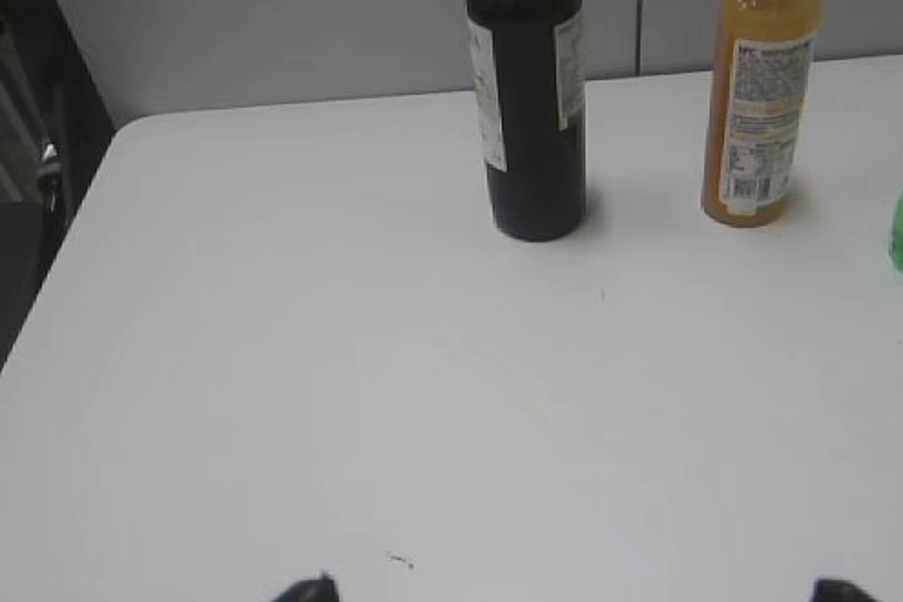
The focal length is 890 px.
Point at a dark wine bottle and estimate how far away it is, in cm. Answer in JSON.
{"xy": [524, 37], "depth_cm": 45.0}
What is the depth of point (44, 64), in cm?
64.6
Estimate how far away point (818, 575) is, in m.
0.371
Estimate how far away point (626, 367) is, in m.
0.464
